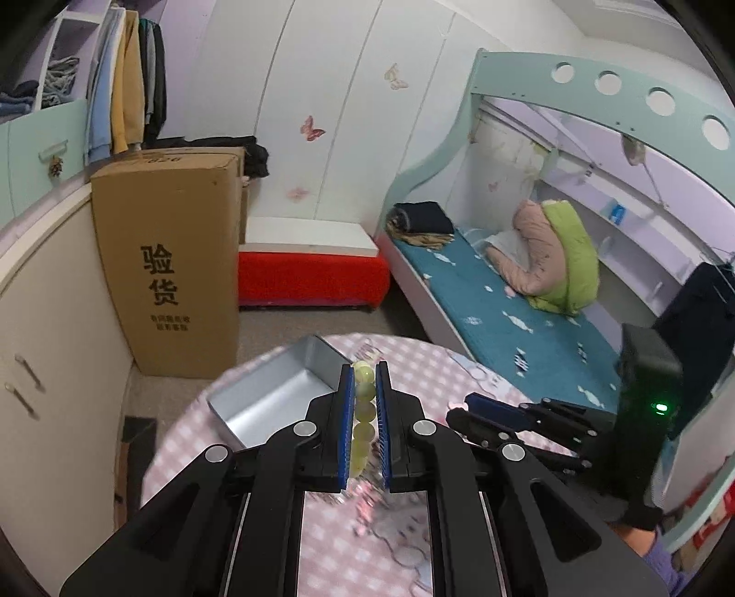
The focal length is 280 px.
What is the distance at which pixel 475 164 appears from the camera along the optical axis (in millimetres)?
1528

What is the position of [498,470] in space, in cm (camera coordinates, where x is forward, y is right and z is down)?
(6.1, 3.7, 4.5)

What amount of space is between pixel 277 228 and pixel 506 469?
4.609ft

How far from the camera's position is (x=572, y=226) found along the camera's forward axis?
1230mm

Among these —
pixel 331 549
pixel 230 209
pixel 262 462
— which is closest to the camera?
pixel 262 462

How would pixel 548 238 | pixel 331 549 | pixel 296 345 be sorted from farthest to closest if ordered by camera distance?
pixel 548 238 > pixel 296 345 > pixel 331 549

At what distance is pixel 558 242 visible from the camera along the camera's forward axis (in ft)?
4.024

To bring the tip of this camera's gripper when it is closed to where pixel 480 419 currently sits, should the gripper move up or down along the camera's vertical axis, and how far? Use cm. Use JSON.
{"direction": "down", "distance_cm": 4.4}

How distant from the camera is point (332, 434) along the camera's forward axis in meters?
0.079

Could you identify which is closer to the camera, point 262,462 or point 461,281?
point 262,462

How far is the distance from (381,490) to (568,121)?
238.1cm

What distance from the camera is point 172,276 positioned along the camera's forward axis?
71.4 centimetres

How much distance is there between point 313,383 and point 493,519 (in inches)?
11.91

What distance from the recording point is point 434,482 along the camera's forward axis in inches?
2.44

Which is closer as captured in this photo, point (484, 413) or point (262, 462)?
point (262, 462)

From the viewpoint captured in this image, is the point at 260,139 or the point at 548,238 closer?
the point at 260,139

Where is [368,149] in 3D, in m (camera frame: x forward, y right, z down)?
(1.327, 0.028, -0.822)

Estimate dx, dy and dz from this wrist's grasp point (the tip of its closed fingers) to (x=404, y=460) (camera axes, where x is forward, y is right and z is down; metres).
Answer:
(-0.062, 0.011, 0.007)

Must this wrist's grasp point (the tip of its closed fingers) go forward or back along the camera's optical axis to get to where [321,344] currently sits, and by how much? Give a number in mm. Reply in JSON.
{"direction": "forward", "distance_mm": 183}

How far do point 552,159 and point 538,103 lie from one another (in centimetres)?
104.8

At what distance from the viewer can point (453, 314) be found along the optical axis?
107.0cm

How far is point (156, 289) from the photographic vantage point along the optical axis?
72.0 centimetres

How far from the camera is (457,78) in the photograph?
1129 mm

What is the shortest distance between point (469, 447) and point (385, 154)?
5.106 ft

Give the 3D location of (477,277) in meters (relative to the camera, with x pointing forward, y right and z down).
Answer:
(1.382, 0.596, -0.150)

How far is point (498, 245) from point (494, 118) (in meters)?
0.823

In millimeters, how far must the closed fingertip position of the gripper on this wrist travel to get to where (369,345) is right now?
287
